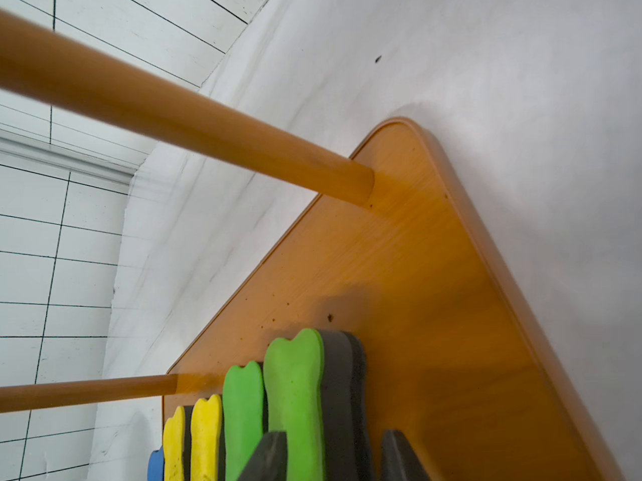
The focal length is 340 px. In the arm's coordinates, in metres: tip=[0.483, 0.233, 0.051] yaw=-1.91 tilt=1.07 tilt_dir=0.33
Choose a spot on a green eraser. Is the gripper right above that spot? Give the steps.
Green eraser: at (243, 396)
Spot straight below the gripper: (355, 445)
Gap right in the image ~ -0.071 m
Gap up in the image ~ 0.009 m
Image right, in the arm's axes = (cos(yaw), sin(yaw)) = (cos(-1.91), sin(-1.91)) = (-0.333, -0.943)
Image up, in the arm's axes = (-sin(yaw), cos(yaw)) = (0.943, -0.333)
Move = gap right * image right + gap up * image up = -0.071 * (-0.333, -0.943) + 0.009 * (0.943, -0.333) = (0.032, 0.064) m
Goal = tip + move = (0.483, 0.233) + (0.032, 0.064) = (0.515, 0.297) m
Distance to move = sqrt(0.032**2 + 0.064**2) = 0.072 m
Lined up (within 0.02 m)? 0.072 >= 0.02, so no
